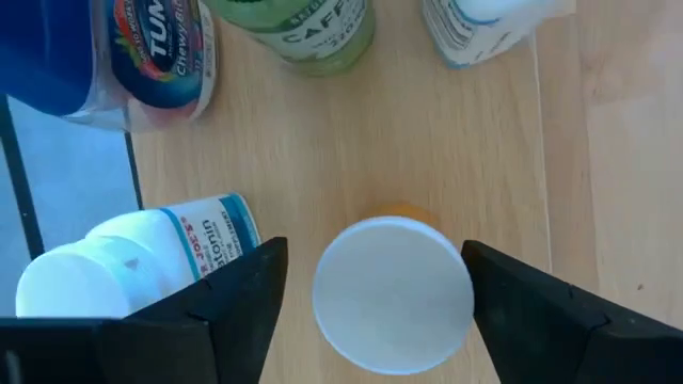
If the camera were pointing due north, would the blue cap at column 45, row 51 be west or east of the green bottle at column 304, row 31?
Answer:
west
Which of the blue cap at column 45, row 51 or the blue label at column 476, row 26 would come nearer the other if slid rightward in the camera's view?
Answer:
the blue cap
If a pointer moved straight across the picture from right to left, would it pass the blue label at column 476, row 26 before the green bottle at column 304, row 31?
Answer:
yes
